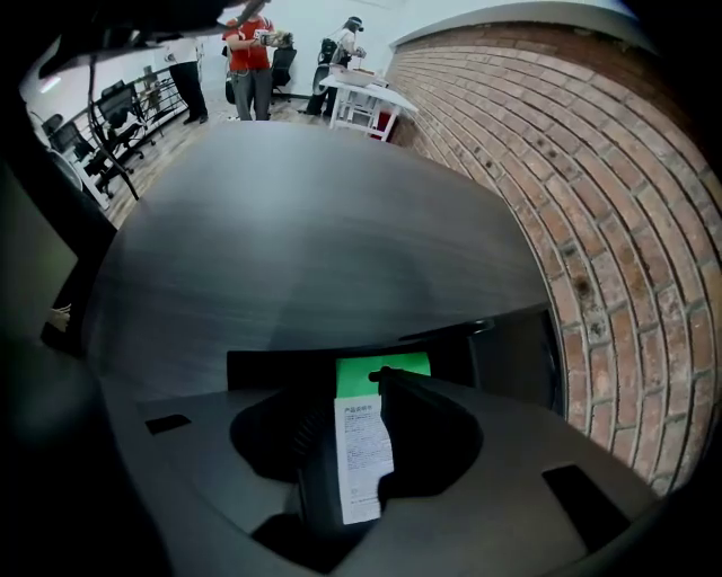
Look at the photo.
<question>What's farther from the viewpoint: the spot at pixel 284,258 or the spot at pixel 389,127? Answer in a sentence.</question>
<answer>For the spot at pixel 284,258 versus the spot at pixel 389,127, the deeper object is the spot at pixel 389,127.</answer>
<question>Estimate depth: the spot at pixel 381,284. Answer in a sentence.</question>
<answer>From the viewpoint of this photo, the spot at pixel 381,284 is 16.4cm away.</answer>
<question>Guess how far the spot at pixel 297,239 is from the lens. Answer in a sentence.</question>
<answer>The spot at pixel 297,239 has a depth from the camera of 15.8cm.</answer>
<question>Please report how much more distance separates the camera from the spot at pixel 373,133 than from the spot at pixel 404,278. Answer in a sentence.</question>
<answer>The extra depth of the spot at pixel 373,133 over the spot at pixel 404,278 is 71.4cm.</answer>
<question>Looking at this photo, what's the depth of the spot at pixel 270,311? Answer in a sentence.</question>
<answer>The distance from the camera to the spot at pixel 270,311 is 12.7cm.</answer>
